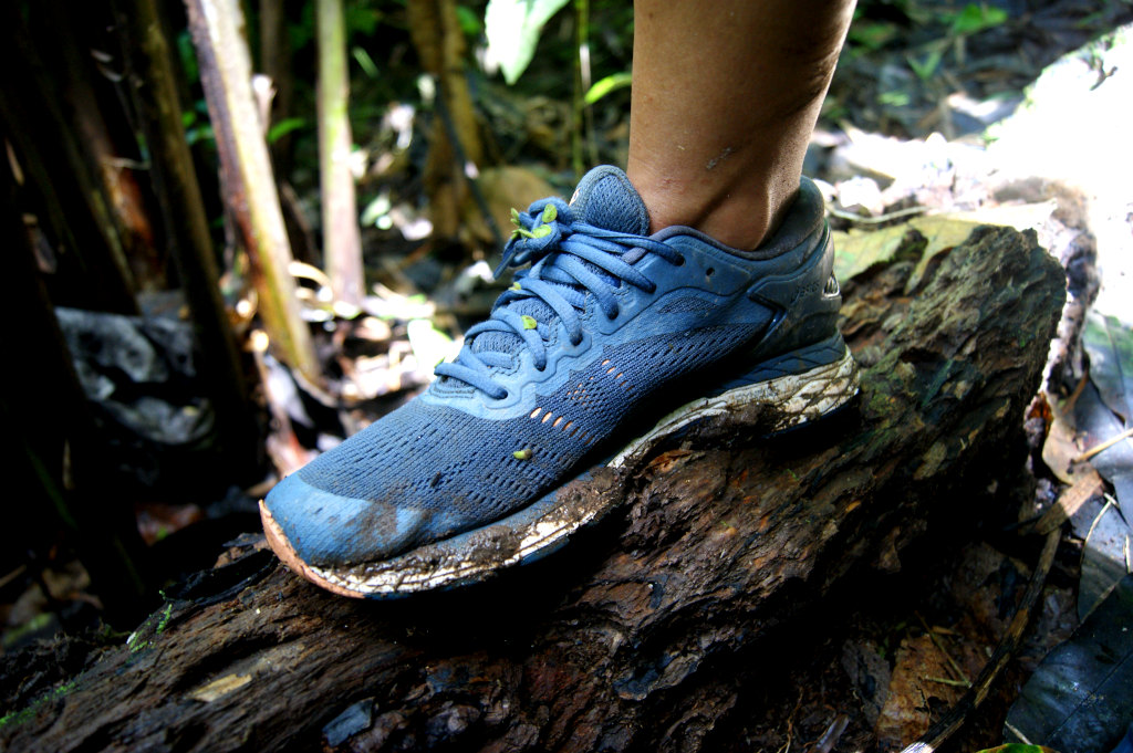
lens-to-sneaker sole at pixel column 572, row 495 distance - 12.7 inches
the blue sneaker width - 4.5 inches
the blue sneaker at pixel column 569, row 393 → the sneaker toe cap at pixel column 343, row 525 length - 4.2 inches
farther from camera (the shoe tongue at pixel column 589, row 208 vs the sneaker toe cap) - The shoe tongue
